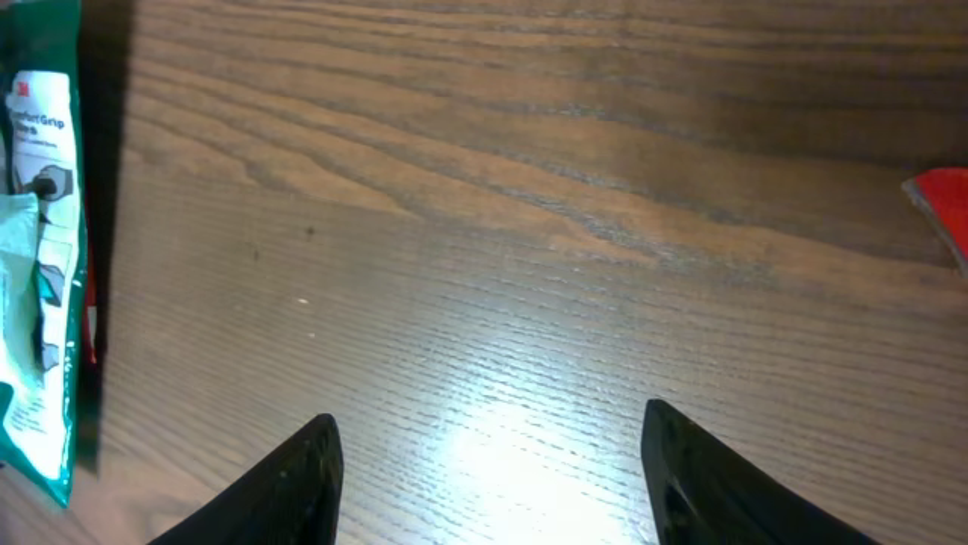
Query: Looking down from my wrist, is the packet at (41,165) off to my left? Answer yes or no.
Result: Yes.
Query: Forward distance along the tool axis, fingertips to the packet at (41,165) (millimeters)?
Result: 206 mm.
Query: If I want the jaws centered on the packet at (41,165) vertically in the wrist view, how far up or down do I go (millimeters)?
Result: 10 mm up.
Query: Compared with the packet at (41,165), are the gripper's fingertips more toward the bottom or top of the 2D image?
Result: Bottom.
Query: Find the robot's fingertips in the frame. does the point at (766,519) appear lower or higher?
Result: Lower.
